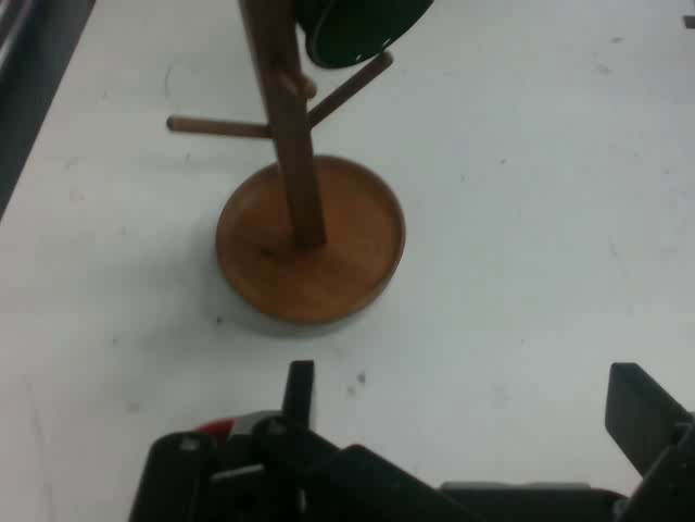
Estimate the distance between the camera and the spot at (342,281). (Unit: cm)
51.1

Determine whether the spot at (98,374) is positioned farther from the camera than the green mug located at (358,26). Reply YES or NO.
YES

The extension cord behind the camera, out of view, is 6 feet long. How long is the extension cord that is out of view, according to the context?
The extension cord is 6 feet long.

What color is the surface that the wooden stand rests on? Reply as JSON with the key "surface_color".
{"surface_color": "white"}

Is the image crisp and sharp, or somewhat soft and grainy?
Somewhat soft and grainy

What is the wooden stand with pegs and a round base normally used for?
Hanging mugs or cups

